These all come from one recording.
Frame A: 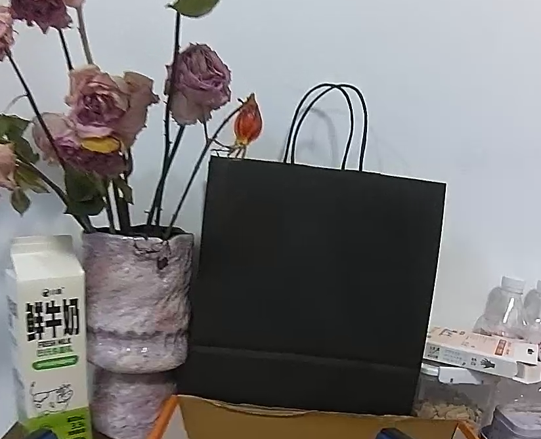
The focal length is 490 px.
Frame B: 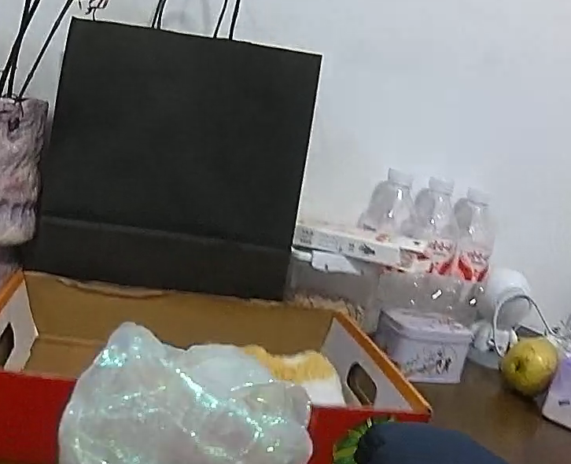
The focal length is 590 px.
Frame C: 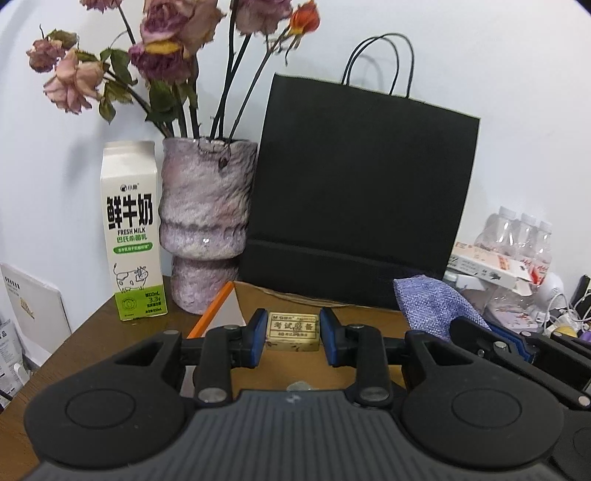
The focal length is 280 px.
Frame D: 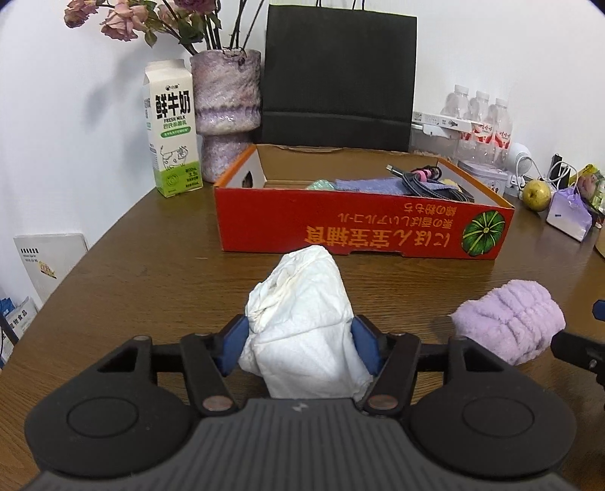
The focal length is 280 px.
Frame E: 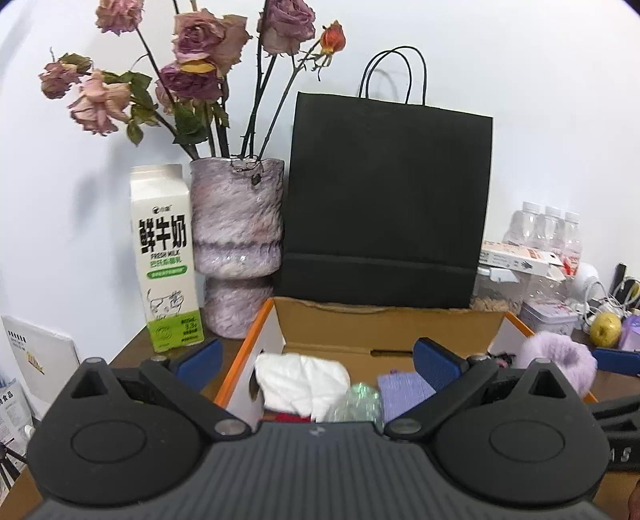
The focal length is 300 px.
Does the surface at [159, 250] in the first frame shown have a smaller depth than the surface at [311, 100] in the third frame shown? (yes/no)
No.
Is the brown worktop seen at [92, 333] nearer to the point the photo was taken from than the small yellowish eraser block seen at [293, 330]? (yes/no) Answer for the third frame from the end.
No.
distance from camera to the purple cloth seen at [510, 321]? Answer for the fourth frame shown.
5.7 inches.
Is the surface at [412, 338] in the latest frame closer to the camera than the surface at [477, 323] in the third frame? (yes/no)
No.
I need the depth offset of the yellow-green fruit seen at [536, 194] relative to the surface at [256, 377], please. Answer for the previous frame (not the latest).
10.4 inches.
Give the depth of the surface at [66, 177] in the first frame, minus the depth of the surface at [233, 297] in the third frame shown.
5.7 inches.
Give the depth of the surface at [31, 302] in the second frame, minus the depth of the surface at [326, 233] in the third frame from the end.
8.3 inches.
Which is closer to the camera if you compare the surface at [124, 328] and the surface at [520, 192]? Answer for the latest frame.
The surface at [520, 192].
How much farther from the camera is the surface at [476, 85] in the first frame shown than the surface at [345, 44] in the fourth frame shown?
9.8 inches.
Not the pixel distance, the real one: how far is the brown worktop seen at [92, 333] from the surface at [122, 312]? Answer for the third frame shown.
2.2 inches.
